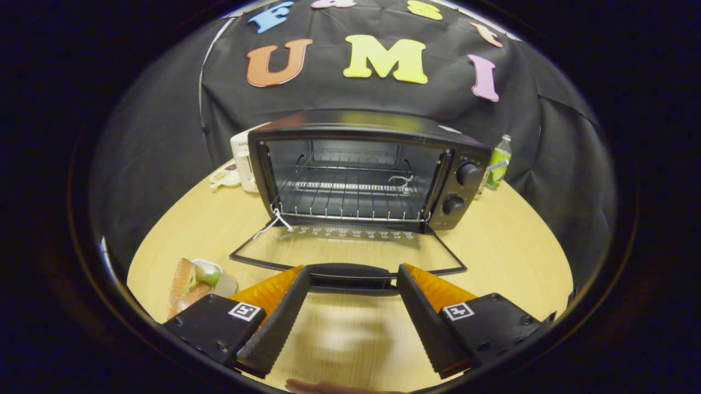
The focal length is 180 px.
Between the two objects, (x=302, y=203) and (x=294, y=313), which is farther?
(x=302, y=203)

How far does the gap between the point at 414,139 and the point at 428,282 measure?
169 millimetres

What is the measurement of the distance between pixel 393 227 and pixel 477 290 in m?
0.195

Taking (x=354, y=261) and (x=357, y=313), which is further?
(x=354, y=261)

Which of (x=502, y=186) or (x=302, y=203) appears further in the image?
(x=502, y=186)

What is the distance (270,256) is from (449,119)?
77.4 centimetres

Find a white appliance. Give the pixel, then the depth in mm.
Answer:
[240, 156], 292 mm

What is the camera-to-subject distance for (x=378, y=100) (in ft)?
1.839

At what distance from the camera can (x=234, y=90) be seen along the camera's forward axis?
48.5 cm

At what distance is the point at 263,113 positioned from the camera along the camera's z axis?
0.572m

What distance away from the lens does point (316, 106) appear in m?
0.578

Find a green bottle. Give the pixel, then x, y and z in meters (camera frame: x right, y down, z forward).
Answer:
(499, 163), at (0.341, -0.100, 0.303)

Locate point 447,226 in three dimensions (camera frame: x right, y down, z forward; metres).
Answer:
(0.158, 0.053, 0.269)

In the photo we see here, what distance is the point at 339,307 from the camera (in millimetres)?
176

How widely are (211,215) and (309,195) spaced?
0.252 metres

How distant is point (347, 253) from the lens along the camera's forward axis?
25.9 cm

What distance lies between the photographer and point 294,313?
8.6cm

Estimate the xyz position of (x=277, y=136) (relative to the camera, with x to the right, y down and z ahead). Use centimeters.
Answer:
(-9.6, -8.9, 18.7)

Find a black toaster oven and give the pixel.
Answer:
[367,170]

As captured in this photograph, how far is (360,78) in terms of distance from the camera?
0.517 meters
